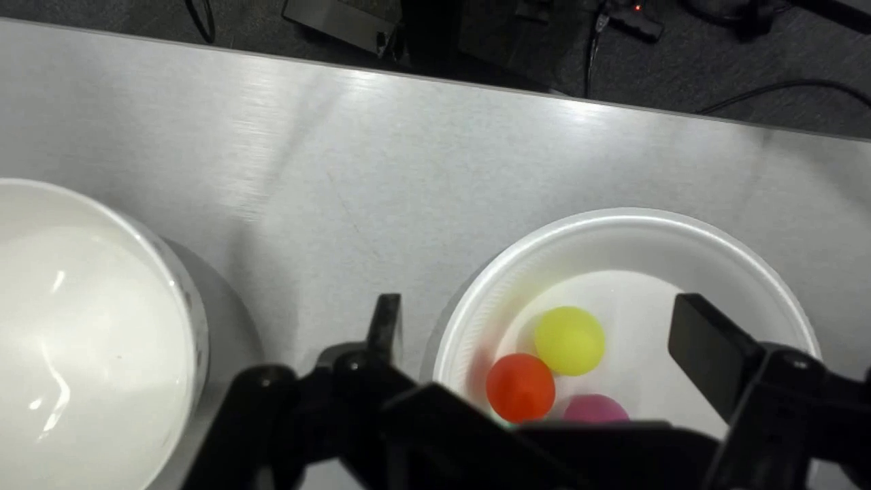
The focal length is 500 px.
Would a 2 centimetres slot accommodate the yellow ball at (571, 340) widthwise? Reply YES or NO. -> NO
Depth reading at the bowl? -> 30.1 centimetres or so.
